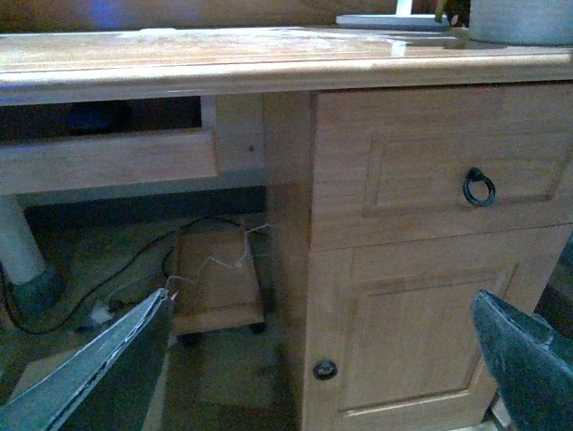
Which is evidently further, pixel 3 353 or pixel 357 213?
pixel 3 353

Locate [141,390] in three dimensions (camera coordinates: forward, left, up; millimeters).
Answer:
(84, 33, -40)

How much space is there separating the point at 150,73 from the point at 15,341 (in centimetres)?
96.0

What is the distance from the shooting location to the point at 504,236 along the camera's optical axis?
51.2 cm

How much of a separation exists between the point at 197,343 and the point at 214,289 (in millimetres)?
145

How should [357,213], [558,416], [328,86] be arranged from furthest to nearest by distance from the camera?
[357,213]
[328,86]
[558,416]

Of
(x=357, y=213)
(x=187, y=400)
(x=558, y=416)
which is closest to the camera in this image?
(x=558, y=416)

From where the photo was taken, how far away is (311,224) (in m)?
0.45

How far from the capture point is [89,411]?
6.6 cm

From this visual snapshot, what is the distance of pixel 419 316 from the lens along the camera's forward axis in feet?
1.87

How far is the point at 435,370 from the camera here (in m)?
0.65

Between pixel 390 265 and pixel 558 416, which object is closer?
pixel 558 416

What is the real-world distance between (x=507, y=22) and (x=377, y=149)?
242mm

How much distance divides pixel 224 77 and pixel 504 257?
1.524 feet

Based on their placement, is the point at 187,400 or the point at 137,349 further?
the point at 187,400

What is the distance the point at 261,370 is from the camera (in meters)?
0.88

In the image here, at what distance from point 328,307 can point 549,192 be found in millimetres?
334

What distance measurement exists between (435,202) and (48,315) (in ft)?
3.42

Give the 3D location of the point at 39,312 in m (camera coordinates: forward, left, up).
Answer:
(1.010, 0.683, -0.268)

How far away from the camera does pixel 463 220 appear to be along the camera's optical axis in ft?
1.58

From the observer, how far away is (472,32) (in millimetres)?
498

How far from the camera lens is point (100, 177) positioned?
1.226 ft

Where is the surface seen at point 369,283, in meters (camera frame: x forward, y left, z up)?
(0.515, -0.116, -0.096)
